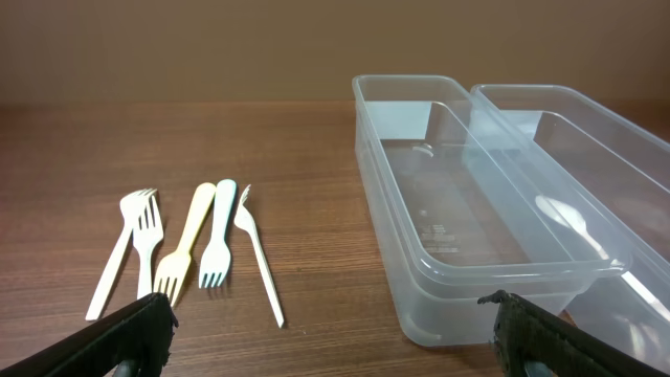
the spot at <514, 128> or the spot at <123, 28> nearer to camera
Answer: The closer one is the spot at <514, 128>.
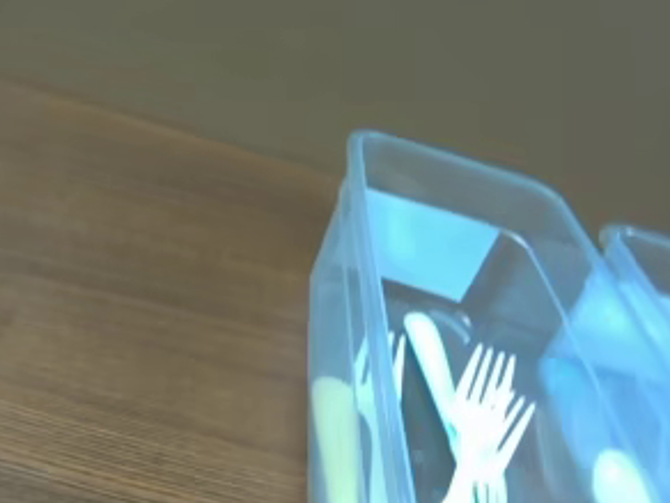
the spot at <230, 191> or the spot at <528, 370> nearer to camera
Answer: The closer one is the spot at <528, 370>.
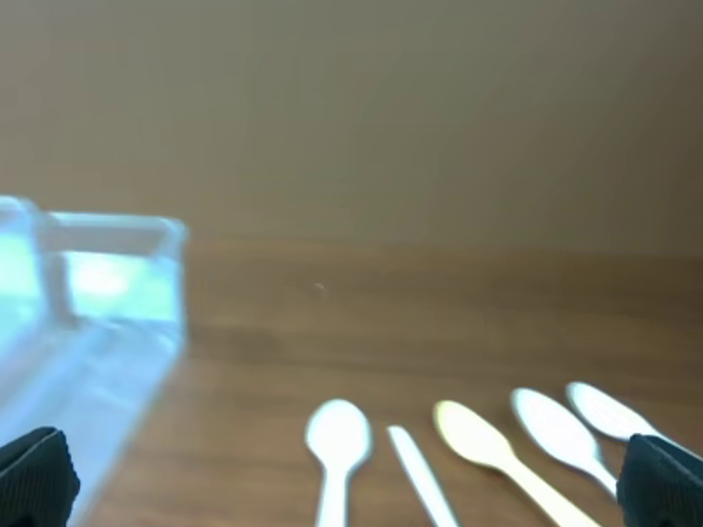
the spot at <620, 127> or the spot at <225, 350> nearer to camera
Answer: The closer one is the spot at <225, 350>.
